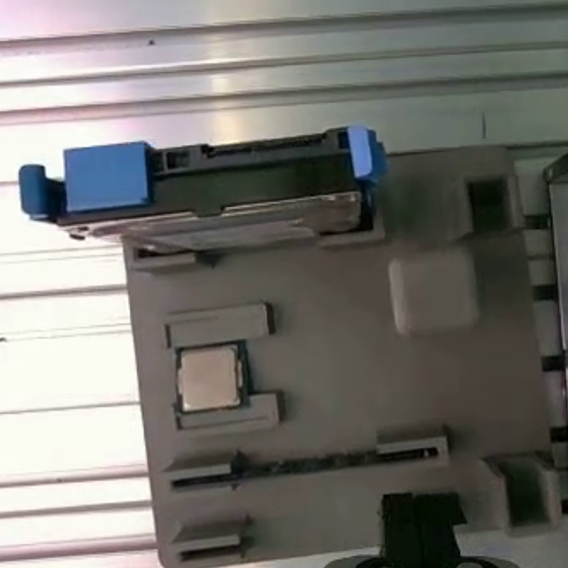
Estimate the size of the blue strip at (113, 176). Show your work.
Real span ≈ 2.7 cm
Edge pixels: (65, 181), (148, 173)
Apparent span = sqrt((148 - 65)^2 + (181 - 173)^2) = 83 px
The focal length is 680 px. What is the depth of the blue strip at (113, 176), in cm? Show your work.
Distance = focal length * real span / apparent span = 680 * 2.7 / 83 = 22.1 cm
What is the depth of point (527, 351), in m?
0.372
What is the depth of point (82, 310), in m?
0.374
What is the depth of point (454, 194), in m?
0.342
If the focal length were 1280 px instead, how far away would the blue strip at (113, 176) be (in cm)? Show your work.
Distance = focal length * real span / apparent span = 1280 * 2.7 / 83 = 41.6 cm
